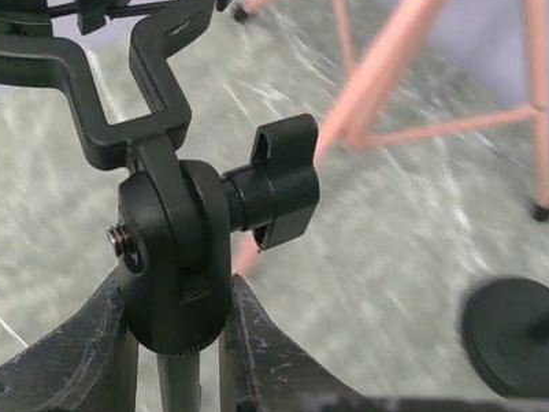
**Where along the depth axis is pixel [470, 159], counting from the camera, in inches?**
about 23.7 in

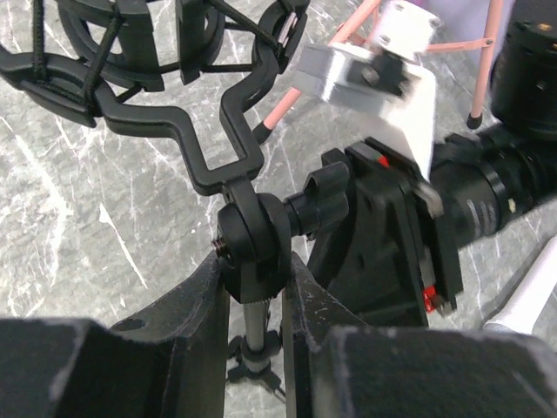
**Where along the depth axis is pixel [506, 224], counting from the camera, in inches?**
about 8.1 in

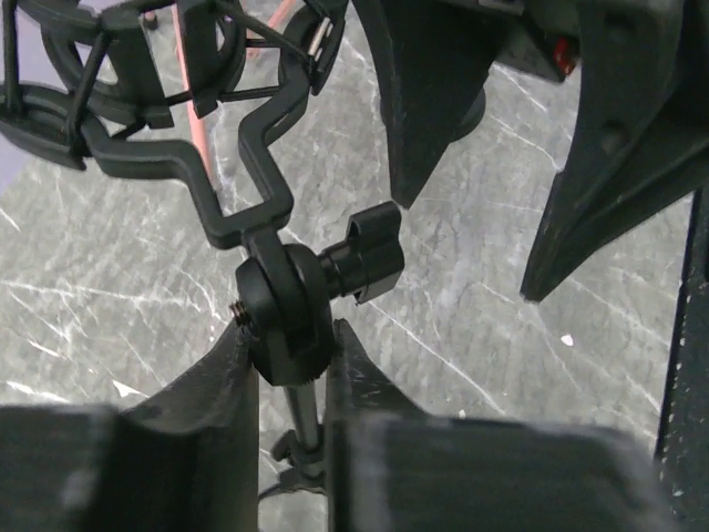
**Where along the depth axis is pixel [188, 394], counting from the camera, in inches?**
about 3.2 in

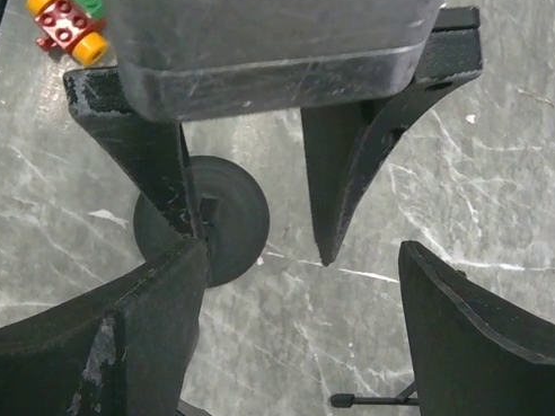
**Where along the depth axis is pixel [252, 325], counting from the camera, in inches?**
about 18.0 in

